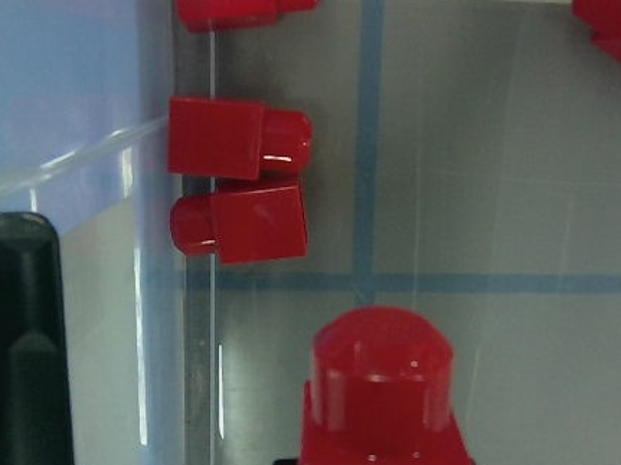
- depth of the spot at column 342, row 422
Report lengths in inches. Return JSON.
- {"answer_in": 4.8}
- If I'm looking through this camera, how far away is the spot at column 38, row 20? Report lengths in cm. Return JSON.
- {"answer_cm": 17.0}
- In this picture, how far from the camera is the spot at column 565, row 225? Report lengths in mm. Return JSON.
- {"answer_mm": 318}
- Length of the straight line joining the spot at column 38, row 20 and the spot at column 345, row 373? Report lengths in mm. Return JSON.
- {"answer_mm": 119}
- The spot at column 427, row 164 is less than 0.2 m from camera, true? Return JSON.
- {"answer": false}
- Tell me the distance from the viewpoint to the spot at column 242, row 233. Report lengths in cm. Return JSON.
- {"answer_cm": 27.6}
